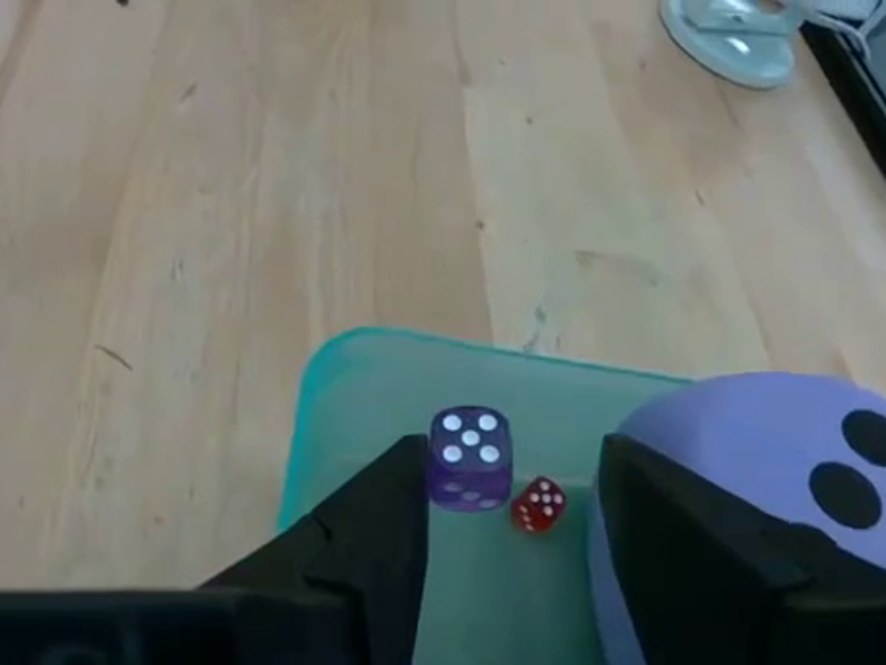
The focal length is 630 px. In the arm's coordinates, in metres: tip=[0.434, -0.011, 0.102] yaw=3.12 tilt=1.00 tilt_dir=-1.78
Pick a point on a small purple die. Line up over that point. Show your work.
Small purple die: at (469, 457)
Going straight down, the gripper lands at: (512, 456)
Error right in the image ≈ -0.010 m
Error up in the image ≈ -0.004 m
Image right, in the arm's axes = (cos(yaw), sin(yaw)) = (cos(3.12), sin(3.12)) = (-1.000, 0.022)
Image up, in the arm's axes = (-sin(yaw), cos(yaw)) = (-0.022, -1.000)
Move = error right × image right + error up × image up = -0.010 × (-1.000, 0.022) + (-0.004) × (-0.022, -1.000) = (0.010, 0.004) m
New position = tip + move = (0.434, -0.011) + (0.010, 0.004) = (0.444, -0.007) m
Length of the move = √(0.010² + 0.004²) = 0.011 m
Lined up already (within 0.02 m)? 0.011 < 0.02, so yes
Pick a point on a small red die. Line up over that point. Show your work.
Small red die: at (537, 504)
Going straight down, the gripper lands at: (512, 456)
Error right in the image ≈ 0.040 m
Error up in the image ≈ 0.026 m (as if seen from straight overhead; perspective puts the point's pixel below the landing spot)
Image right, in the arm's axes = (cos(yaw), sin(yaw)) = (cos(3.12), sin(3.12)) = (-1.000, 0.022)
Image up, in the arm's axes = (-sin(yaw), cos(yaw)) = (-0.022, -1.000)
Move = error right × image right + error up × image up = 0.040 × (-1.000, 0.022) + 0.026 × (-0.022, -1.000) = (-0.041, -0.025) m
New position = tip + move = (0.434, -0.011) + (-0.041, -0.025) = (0.393, -0.036) m
Length of the move = √((-0.041)² + (-0.025)²) = 0.048 m
Lined up already (within 0.02 m)? 0.048 ≥ 0.02, so no
